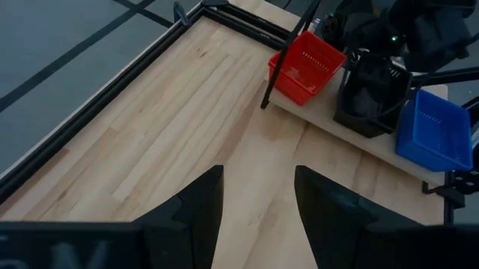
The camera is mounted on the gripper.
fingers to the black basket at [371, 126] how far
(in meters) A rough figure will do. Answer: About 0.44 meters straight-line.
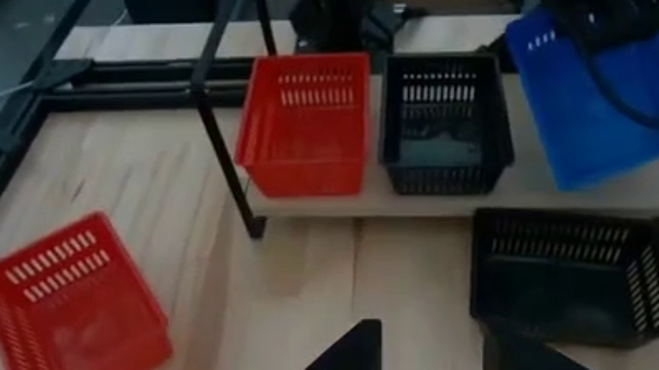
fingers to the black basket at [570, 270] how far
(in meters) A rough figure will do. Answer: About 0.41 meters straight-line.
